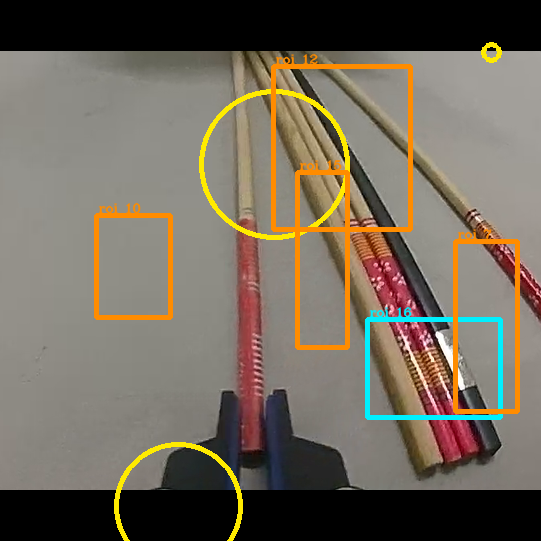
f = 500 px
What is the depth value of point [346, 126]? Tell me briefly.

It's 8.5 in away.

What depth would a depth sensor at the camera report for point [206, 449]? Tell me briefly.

Roughly 3.7 in from the viewpoint.

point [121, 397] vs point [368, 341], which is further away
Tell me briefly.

Point [368, 341] is further.

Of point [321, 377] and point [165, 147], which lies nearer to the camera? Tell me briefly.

Point [321, 377] is the nearer one.

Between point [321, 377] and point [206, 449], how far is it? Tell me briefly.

approx 2.0 in

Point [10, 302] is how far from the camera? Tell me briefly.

Looks like 5.4 in.

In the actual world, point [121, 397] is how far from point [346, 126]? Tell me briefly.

Roughly 6.1 in in a straight line.

